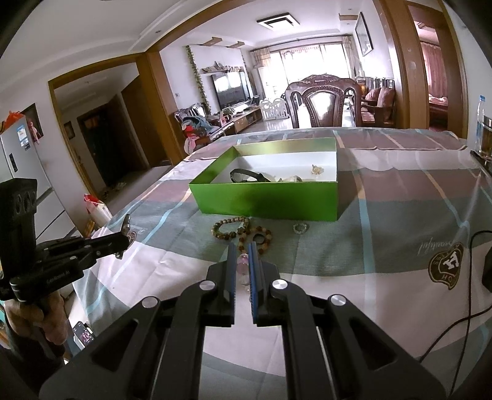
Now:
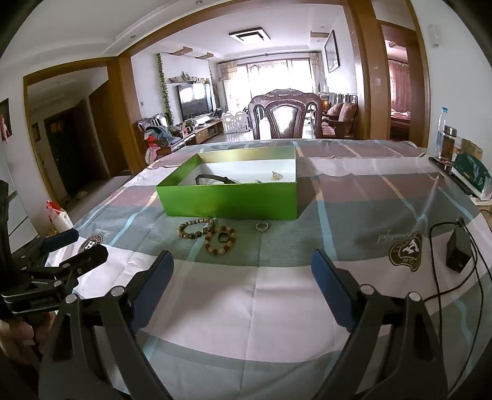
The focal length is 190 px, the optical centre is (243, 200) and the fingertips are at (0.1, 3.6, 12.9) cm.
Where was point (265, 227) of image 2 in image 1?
[303, 229]
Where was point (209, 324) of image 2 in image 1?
[237, 334]
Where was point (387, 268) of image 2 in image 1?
[425, 284]
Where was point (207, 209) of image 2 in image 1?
[243, 206]
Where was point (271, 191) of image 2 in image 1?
[310, 190]
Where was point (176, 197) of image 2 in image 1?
[210, 194]
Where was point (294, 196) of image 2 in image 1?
[335, 195]
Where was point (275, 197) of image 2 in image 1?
[314, 196]
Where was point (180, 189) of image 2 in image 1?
[213, 186]
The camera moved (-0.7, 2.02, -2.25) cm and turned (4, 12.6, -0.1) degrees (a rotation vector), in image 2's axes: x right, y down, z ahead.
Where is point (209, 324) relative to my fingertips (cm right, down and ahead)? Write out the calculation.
In image 1: (237, 334)
Lens distortion: too large to triangulate
Estimated depth ≈ 18.3 cm
Right of the camera ≈ -3.9 cm
Down from the camera ≈ 14.4 cm
Offset = (right, down, depth) - fingertips = (-3.9, 14.4, 18.3) - (0.1, 3.6, 12.9) = (-4.0, 10.8, 5.4) cm
Between the fingers? no
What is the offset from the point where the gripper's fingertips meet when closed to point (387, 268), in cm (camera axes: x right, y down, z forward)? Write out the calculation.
In image 1: (425, 284)
Lens distortion: too large to triangulate
Estimated depth ≈ 19.5 cm
Right of the camera ≈ 20.1 cm
Down from the camera ≈ 9.5 cm
Offset = (right, down, depth) - fingertips = (20.1, 9.5, 19.5) - (0.1, 3.6, 12.9) = (20.0, 5.9, 6.6) cm
Between the fingers? no
